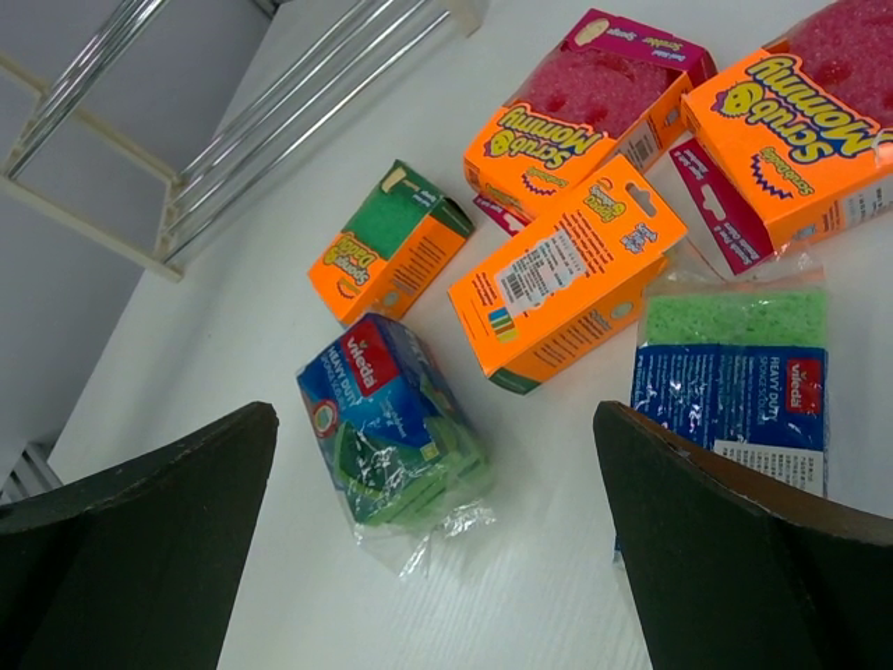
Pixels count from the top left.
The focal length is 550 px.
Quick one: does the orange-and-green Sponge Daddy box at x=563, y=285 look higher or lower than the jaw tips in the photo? higher
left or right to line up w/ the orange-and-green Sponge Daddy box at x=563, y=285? right
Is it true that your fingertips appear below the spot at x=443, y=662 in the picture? no
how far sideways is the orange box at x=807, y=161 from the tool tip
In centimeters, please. 17.5 centimeters to the right
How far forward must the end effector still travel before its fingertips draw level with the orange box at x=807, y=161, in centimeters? 14.9 centimeters
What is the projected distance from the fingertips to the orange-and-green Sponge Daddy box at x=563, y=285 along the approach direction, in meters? 0.136 meters
